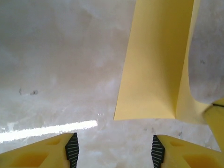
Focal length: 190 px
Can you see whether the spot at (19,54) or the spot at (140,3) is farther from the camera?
The spot at (140,3)
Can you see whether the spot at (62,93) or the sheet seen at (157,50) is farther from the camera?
The sheet seen at (157,50)
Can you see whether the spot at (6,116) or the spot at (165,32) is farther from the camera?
The spot at (165,32)
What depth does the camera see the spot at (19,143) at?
About 14.1 cm
